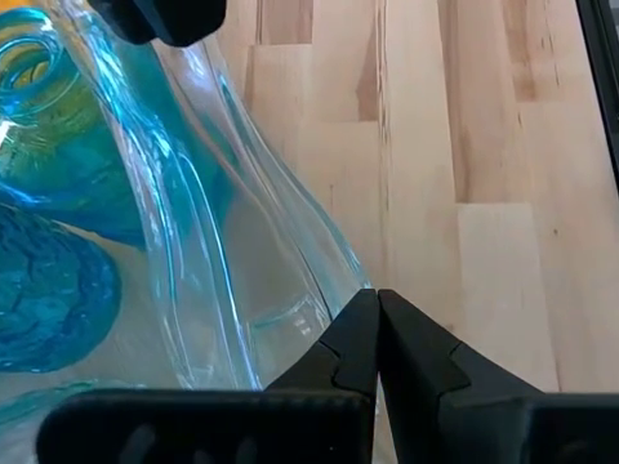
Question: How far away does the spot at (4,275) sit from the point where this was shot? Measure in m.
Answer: 0.140 metres

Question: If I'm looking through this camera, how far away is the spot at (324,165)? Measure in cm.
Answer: 25.8 centimetres

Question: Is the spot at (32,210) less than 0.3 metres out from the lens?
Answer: Yes

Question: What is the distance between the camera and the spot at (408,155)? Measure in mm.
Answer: 254 millimetres

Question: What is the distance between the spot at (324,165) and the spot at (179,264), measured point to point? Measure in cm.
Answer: 10.6 centimetres

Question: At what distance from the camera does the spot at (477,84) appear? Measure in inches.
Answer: 10.4 inches

